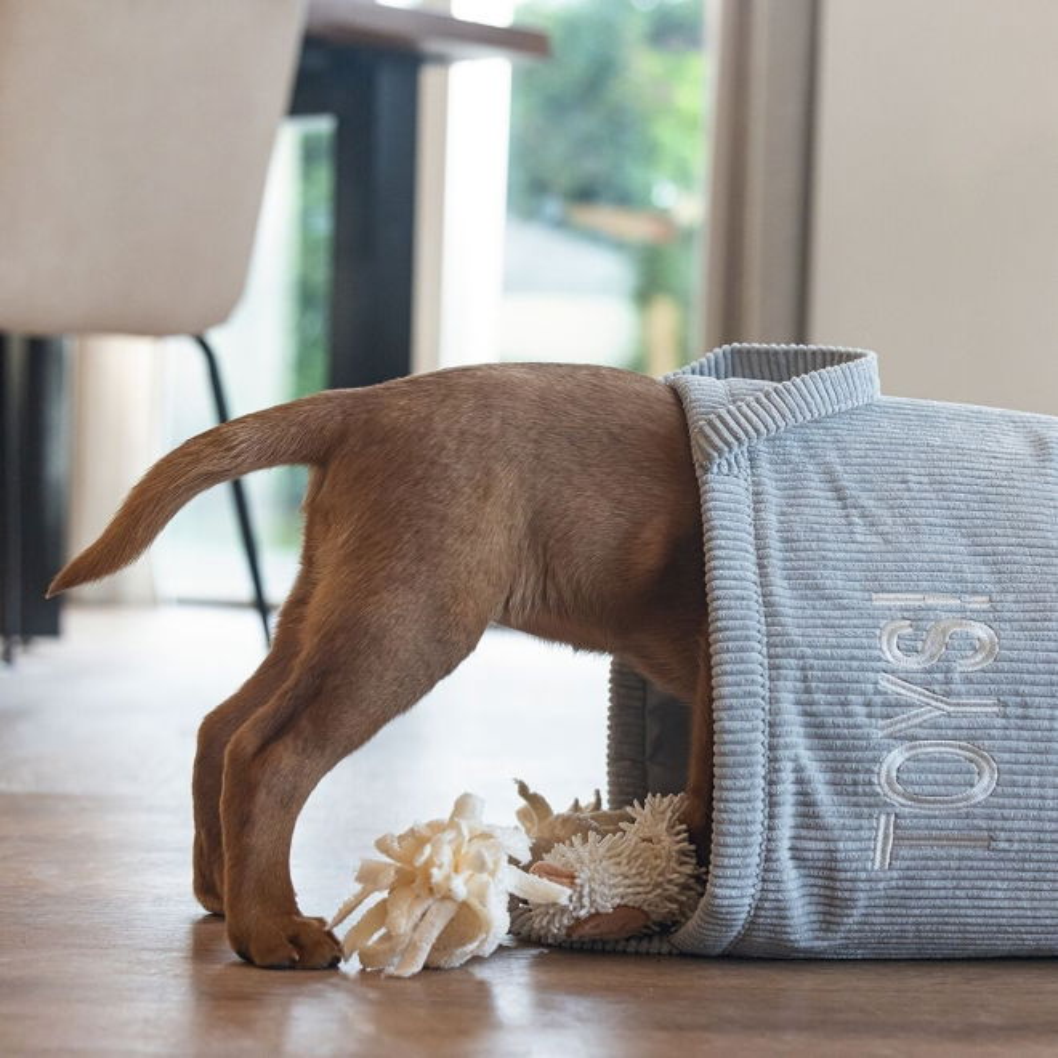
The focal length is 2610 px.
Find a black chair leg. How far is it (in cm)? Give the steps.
Location: (236, 489)
Endpoints: (201, 335), (268, 643)
Size in the image = sqrt((268 - 201)**2 + (643 - 335)**2) = 315 px
Physical size ~ 33.0 cm
Distance from the camera = focal length * physical size / size in the image = 2610 * 33.0 / 315 = 273.4 cm
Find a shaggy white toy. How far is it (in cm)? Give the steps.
Location: (552, 895)
Endpoints: (334, 917), (693, 853)
Size in the image = sqrt((693 - 334)**2 + (917 - 853)**2) = 365 px
Physical size ~ 21.9 cm
Distance from the camera = focal length * physical size / size in the image = 2610 * 21.9 / 365 = 156.6 cm
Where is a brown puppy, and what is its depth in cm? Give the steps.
Location: (425, 585)
Endpoints: (194, 773), (670, 393)
Size in the image = sqrt((670 - 194)**2 + (773 - 393)**2) = 609 px
Physical size ~ 36.6 cm
Distance from the camera = focal length * physical size / size in the image = 2610 * 36.6 / 609 = 156.9 cm
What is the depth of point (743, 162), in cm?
320.4
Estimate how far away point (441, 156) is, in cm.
373.9
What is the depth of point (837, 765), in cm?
153.0
